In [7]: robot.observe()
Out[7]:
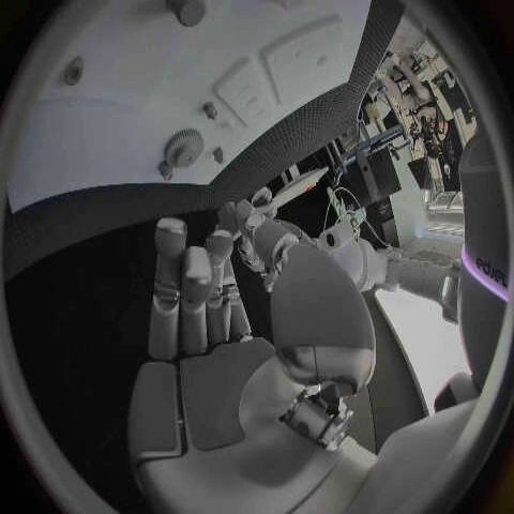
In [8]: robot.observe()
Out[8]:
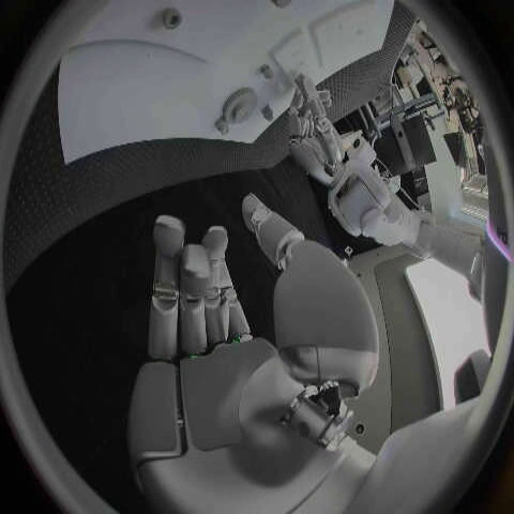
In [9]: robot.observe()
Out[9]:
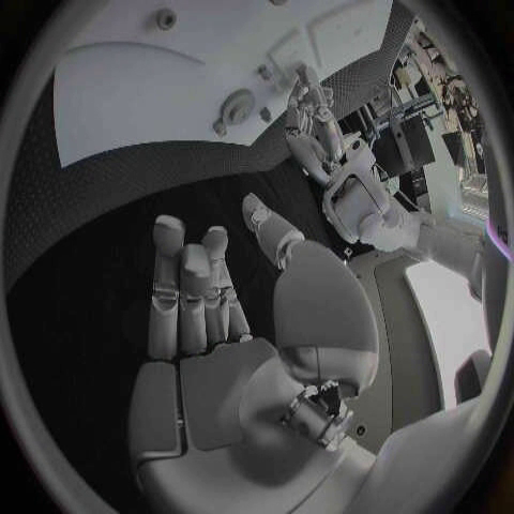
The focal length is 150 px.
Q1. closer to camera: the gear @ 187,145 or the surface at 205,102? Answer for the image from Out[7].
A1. The surface at 205,102

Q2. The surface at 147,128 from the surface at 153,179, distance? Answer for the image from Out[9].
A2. 11.6 cm

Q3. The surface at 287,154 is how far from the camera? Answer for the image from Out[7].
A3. 46.0 cm

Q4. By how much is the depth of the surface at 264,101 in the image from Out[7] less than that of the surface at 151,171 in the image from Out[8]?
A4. 3.5 cm

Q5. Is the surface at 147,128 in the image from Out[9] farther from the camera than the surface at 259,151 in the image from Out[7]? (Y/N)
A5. N

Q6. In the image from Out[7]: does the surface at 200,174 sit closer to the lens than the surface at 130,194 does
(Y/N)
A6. N

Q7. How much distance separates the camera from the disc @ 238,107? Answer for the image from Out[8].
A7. 17.6 cm

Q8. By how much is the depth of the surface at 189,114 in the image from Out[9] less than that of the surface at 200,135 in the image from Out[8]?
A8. 5.8 cm

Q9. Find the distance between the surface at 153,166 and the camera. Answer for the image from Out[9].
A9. 19.4 cm

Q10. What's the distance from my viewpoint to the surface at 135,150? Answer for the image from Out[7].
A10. 12.3 cm

